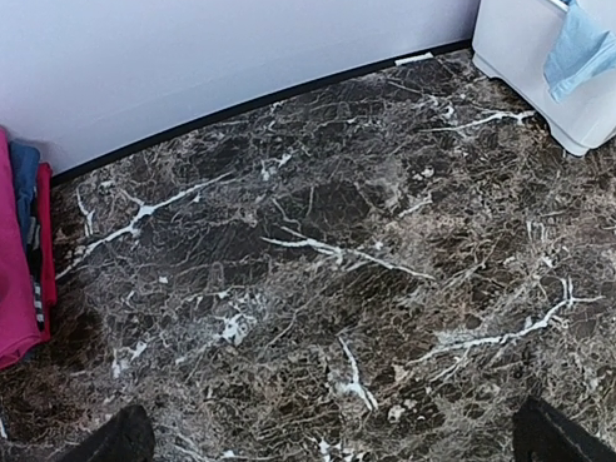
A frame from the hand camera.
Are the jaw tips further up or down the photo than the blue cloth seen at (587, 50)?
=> down
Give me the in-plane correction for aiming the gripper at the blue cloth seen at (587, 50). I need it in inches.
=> 10in to the right; 3in up
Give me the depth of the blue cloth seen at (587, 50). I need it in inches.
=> 14in
